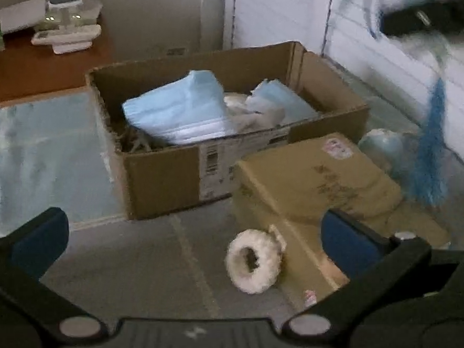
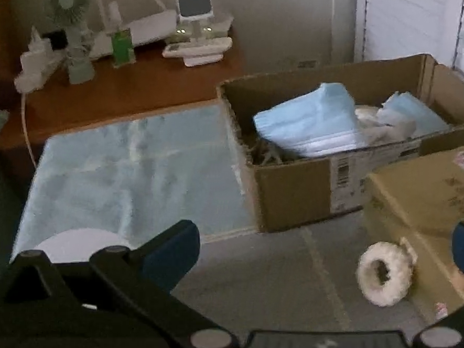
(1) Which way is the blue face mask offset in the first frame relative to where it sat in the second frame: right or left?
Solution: left
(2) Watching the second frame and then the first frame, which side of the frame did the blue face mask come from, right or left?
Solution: right
